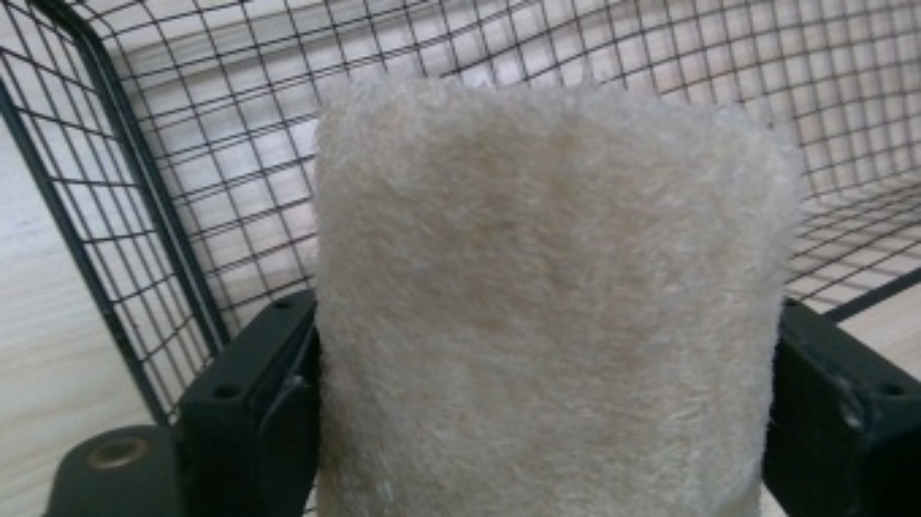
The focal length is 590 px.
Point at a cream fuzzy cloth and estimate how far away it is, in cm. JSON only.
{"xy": [548, 355], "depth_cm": 6.7}
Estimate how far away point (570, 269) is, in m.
0.065
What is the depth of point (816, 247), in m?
0.270
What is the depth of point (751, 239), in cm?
6.7
